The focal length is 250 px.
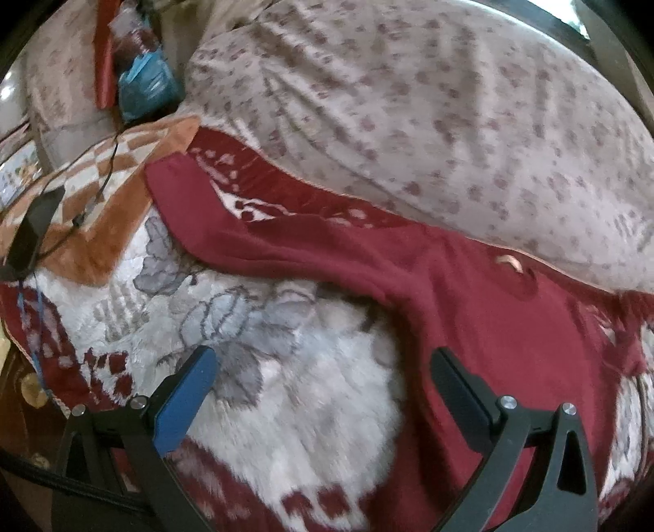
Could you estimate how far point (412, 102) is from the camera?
0.37m

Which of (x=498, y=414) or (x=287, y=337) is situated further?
(x=287, y=337)

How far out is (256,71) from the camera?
0.42 meters

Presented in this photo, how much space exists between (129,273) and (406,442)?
333mm

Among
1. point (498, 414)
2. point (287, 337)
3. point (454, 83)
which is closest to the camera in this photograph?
point (498, 414)

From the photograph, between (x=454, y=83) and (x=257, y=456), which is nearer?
(x=257, y=456)

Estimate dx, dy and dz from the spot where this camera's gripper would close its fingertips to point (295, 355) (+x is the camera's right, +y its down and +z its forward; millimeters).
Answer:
(-23, 32, 69)

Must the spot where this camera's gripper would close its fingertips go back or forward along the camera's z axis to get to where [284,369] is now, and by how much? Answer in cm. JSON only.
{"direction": "forward", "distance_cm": 5.9}

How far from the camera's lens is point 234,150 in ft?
1.31

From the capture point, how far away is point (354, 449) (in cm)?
14.7

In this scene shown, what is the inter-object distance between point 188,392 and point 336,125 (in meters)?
0.47

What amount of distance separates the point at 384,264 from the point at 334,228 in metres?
0.07

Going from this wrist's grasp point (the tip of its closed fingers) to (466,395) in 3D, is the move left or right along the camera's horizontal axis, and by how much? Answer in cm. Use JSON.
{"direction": "right", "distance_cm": 5.3}

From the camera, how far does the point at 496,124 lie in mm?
323

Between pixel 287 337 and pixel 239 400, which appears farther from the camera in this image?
pixel 287 337

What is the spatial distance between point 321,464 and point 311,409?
44 millimetres

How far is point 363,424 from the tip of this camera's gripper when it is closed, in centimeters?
8.7

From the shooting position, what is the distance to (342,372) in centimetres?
18.9

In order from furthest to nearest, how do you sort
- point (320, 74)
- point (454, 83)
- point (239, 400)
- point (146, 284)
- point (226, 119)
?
point (226, 119)
point (320, 74)
point (454, 83)
point (146, 284)
point (239, 400)

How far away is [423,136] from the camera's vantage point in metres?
0.38

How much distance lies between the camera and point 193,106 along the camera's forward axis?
1.723 feet

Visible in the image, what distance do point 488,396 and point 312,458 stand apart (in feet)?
0.44

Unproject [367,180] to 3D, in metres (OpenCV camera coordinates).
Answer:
(0.079, -0.170, 0.427)

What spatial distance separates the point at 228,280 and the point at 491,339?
0.942 ft

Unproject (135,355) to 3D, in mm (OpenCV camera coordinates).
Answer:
(-189, 82, 192)

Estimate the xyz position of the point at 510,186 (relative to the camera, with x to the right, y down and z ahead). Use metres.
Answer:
(0.342, -0.160, 0.345)

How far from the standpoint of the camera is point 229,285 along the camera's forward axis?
261mm
